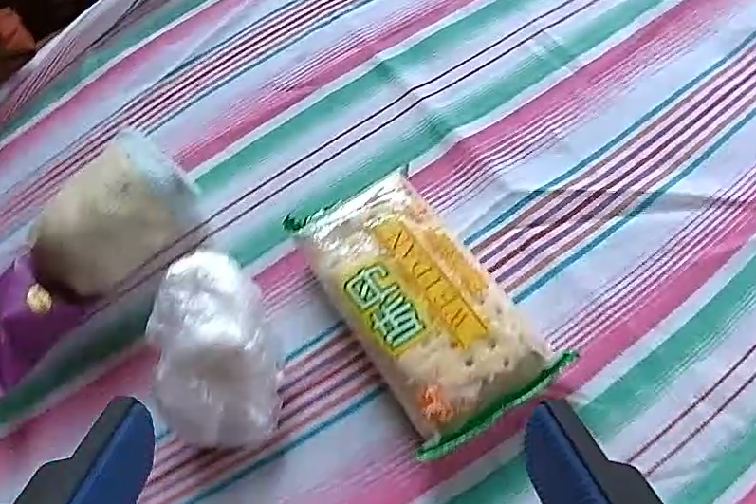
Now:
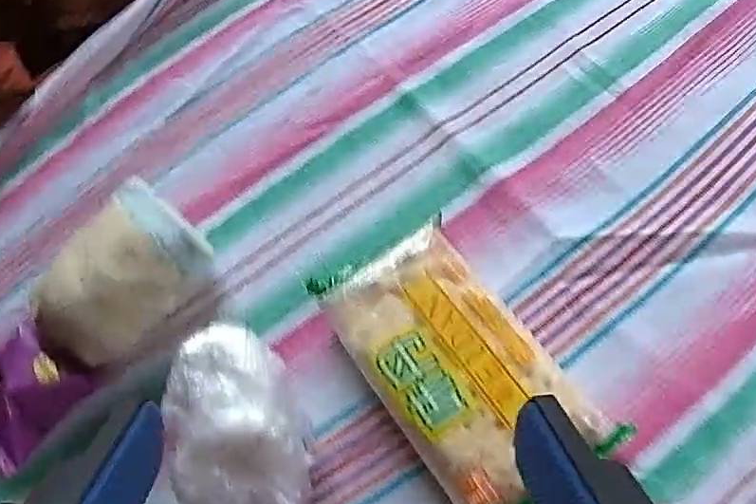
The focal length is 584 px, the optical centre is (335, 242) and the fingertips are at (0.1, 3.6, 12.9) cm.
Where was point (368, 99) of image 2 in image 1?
[348, 66]
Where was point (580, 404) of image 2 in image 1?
[530, 335]
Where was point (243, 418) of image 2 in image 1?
[222, 332]
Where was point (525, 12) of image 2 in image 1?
out of view
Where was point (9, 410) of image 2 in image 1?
[1, 337]
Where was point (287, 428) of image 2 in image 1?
[262, 343]
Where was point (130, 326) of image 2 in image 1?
[122, 259]
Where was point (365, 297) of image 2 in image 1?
[337, 233]
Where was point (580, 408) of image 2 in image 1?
[530, 339]
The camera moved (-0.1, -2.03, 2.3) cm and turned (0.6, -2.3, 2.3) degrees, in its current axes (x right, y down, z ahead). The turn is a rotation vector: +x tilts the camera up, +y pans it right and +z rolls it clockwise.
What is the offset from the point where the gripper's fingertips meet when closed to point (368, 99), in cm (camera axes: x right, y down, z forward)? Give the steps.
Same point in image 1: (348, 66)
Lens distortion: too large to triangulate
Depth ≈ 26.0 cm
Right of the camera = (x - centre x) * depth / focal length = (368 - 335) * 26.0 / 584 = 1.5 cm
Down from the camera = (y - centre y) * depth / focal length = (99 - 242) * 26.0 / 584 = -6.4 cm
From the fingertips = (right, down, depth) - fingertips = (1.5, -6.4, 26.0) - (0.1, 3.6, 12.9) = (1.4, -10.0, 13.1) cm
Between the fingers? no
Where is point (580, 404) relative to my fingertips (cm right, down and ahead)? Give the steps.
Same point in image 1: (530, 335)
Lens distortion: too large to triangulate
Depth ≈ 15.8 cm
Right of the camera ≈ 7.3 cm
Down from the camera ≈ 4.8 cm
From the fingertips = (right, down, depth) - fingertips = (7.3, 4.8, 15.8) - (0.1, 3.6, 12.9) = (7.2, 1.2, 2.9) cm
Between the fingers? no
